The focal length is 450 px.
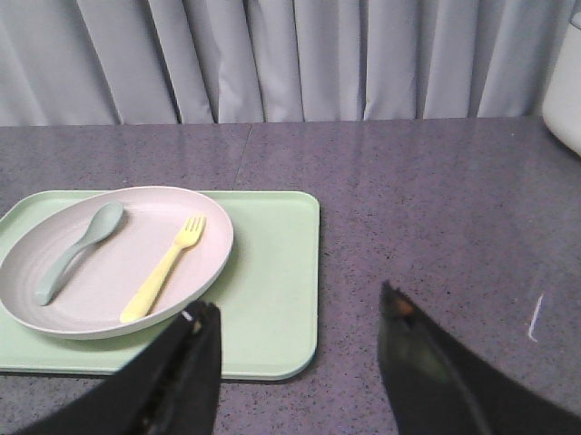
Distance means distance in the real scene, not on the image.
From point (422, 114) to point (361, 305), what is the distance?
451 millimetres

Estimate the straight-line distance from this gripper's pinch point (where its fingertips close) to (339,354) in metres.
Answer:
0.271

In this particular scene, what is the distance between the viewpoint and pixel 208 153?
0.680 meters

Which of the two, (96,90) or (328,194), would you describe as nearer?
(328,194)

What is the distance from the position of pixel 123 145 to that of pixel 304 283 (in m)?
0.428

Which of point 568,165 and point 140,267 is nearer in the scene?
point 140,267

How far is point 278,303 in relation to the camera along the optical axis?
417 mm

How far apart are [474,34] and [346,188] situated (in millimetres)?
320

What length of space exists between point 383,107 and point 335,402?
1.732 ft

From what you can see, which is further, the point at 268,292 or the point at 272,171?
the point at 272,171

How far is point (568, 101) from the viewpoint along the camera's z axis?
0.594 m

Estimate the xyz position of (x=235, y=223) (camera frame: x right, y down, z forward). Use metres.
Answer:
(-0.061, 0.019, 0.525)

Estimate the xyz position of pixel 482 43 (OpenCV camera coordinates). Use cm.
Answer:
(29.6, -24.8, 68.6)

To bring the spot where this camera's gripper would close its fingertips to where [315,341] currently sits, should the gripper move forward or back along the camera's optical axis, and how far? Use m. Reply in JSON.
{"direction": "forward", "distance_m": 0.248}

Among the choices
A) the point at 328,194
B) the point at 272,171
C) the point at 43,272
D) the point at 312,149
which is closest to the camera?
the point at 43,272

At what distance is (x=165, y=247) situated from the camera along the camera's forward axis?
0.489m

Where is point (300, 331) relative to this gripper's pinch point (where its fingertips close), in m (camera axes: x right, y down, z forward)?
(0.009, 0.076, 0.271)

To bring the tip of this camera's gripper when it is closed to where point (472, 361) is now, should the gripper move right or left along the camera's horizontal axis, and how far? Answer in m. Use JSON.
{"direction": "right", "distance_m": 0.030}

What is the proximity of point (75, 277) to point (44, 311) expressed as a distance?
47 mm

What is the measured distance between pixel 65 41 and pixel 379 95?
50.6 centimetres

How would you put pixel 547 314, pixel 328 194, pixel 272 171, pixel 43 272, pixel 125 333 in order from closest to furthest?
pixel 125 333
pixel 547 314
pixel 43 272
pixel 328 194
pixel 272 171

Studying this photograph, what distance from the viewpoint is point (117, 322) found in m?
0.404

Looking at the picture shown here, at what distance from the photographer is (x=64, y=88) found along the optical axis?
0.761m

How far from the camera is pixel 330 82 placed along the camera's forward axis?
0.728 m

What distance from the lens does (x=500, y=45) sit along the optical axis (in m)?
0.676

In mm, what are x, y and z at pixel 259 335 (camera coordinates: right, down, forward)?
(-24, 111, 386)

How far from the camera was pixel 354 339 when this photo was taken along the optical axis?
382mm
